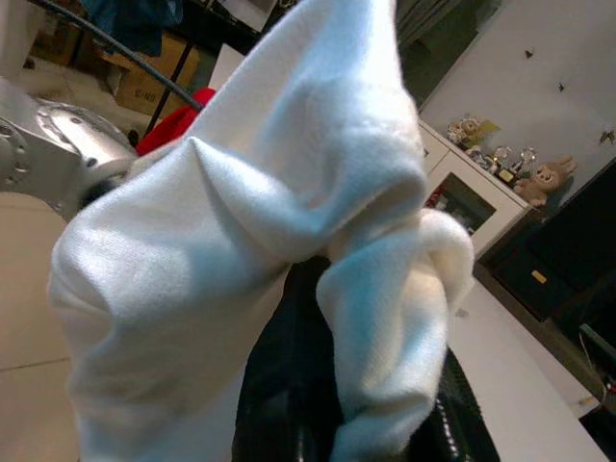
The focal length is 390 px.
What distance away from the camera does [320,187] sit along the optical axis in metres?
0.066

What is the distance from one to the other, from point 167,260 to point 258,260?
24 millimetres

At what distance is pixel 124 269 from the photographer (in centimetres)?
8.9

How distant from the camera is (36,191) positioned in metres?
0.250

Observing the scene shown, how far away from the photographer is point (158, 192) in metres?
0.089

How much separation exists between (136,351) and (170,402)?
0.024 meters

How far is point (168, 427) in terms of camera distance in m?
0.115

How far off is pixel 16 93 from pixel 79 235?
210 mm

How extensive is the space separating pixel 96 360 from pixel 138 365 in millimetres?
10

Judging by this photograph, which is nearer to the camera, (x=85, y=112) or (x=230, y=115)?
(x=230, y=115)

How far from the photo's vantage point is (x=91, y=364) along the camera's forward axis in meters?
0.102

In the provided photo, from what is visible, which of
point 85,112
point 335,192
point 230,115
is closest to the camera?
point 335,192

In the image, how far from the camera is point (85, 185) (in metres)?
0.251

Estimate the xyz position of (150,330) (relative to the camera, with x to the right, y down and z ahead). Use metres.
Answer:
(-0.037, 0.024, 0.091)

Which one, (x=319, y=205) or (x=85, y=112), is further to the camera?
(x=85, y=112)

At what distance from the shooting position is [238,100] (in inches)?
3.37

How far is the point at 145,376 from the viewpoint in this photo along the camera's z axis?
0.342 ft

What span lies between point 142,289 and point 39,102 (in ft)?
0.768

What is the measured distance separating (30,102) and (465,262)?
0.282 meters

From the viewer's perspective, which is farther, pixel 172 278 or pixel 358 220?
pixel 172 278

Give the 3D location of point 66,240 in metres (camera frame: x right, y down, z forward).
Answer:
(-0.060, 0.003, 0.098)

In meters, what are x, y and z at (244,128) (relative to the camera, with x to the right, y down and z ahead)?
(-0.013, -0.021, 0.084)

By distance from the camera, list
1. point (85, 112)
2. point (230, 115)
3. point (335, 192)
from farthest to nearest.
point (85, 112) → point (230, 115) → point (335, 192)
